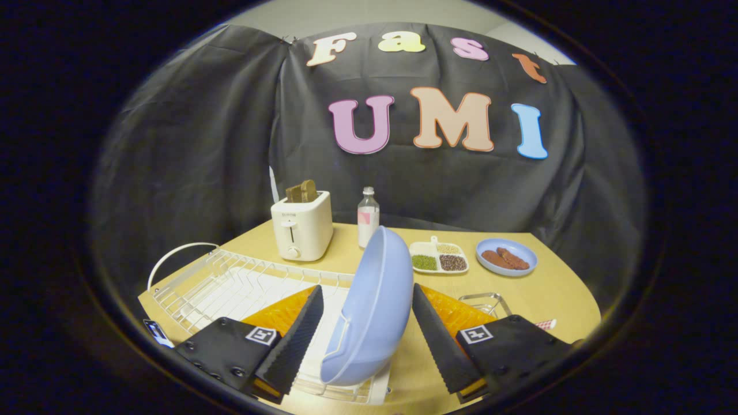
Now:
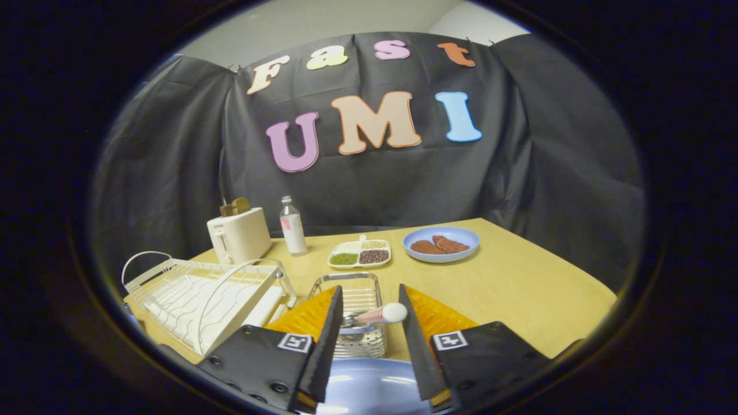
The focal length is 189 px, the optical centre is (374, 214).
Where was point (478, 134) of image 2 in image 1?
[545, 153]
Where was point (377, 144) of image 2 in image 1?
[453, 143]
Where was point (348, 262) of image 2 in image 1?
[430, 267]
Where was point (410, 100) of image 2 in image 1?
[489, 104]
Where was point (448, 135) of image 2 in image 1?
[519, 148]
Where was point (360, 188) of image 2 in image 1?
[427, 184]
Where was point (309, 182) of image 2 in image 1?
[373, 168]
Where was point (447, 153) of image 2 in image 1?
[514, 165]
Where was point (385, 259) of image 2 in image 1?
[464, 267]
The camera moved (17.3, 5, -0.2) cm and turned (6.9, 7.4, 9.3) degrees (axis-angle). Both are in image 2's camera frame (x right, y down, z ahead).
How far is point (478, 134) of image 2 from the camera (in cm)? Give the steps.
Match in image 1: (545, 153)
Lens distortion: too large to triangulate
Depth by eye: about 67.3 cm
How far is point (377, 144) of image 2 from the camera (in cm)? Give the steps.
Match in image 1: (453, 143)
Lens distortion: too large to triangulate
Depth by eye: about 78.2 cm
